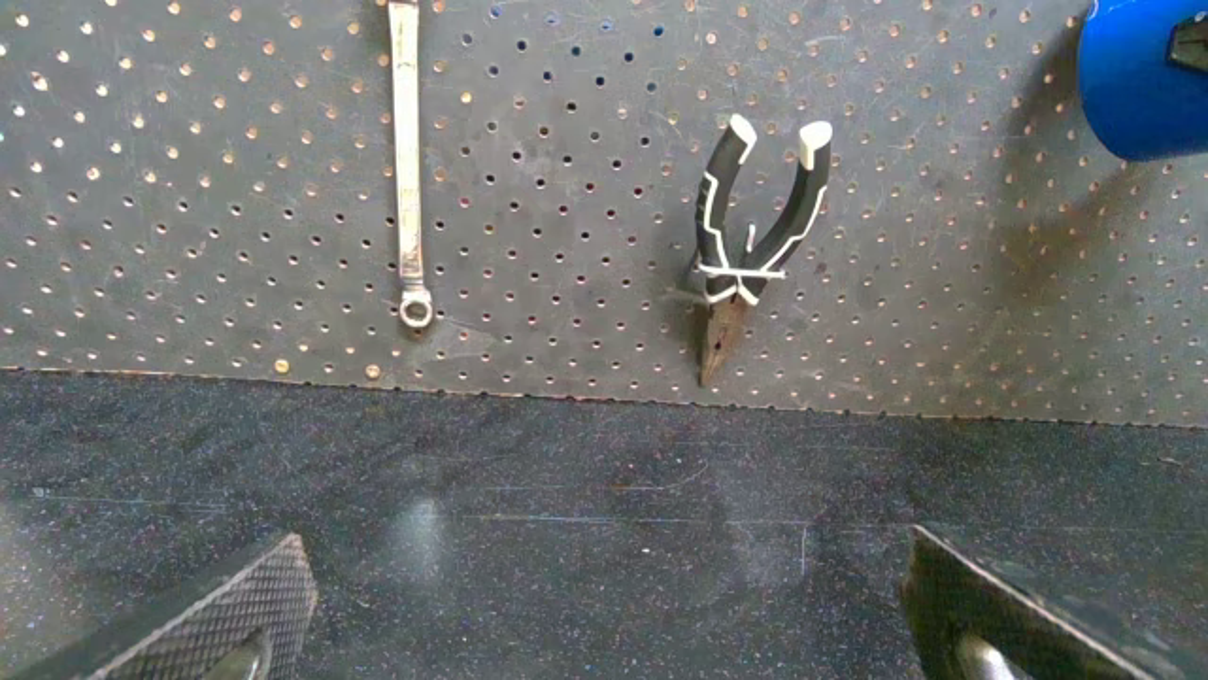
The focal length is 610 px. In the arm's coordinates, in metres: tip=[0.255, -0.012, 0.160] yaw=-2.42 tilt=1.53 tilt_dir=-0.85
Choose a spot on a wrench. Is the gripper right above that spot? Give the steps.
Wrench: pixel (404, 161)
Spot straight below the gripper: below the image
Offset right in the image ≈ -0.113 m
Offset up in the image ≈ 0.249 m
Image right, in the arm's axes = (cos(yaw), sin(yaw)) = (cos(-2.42), sin(-2.42)) = (-0.751, -0.661)
Image up, in the arm's axes = (-sin(yaw), cos(yaw)) = (0.661, -0.751)
Move = offset right · image right + offset up · image up = -0.113 · (-0.751, -0.661) + 0.249 · (0.661, -0.751) = (0.249, -0.112) m
New position = tip + move = (0.255, -0.012) + (0.249, -0.112) = (0.504, -0.124) m
Length of the move = √(0.249² + (-0.112)²) = 0.273 m
Lined up (within 0.02 m)? 0.273 ≥ 0.02, so no
